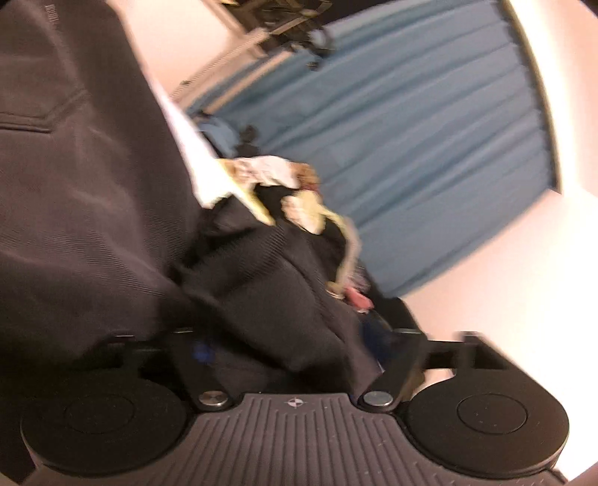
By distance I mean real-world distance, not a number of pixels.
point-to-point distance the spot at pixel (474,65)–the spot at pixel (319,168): 115 centimeters
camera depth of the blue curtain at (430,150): 140 centimeters
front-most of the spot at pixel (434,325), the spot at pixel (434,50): The spot at pixel (434,50)
